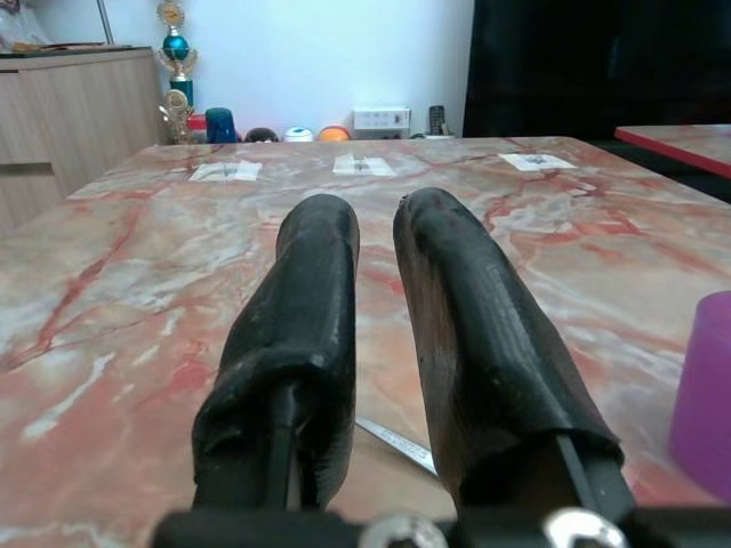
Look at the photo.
Say whether pixel [284, 227] sits closer to the lens than pixel [620, 215] does. Return a boolean. True
How far into the scene is pixel [577, 175], counting from the camera? 71.5cm
Camera distance of pixel [177, 425]? 25.9cm
Which is closer to where the photo was taken from, pixel [658, 130] or pixel [555, 236]? Pixel [555, 236]
Could you estimate how far pixel [152, 104] is from the camera? 123.9cm
Kindly provide the distance between pixel [577, 175] and pixel [284, 227]. 73.2cm
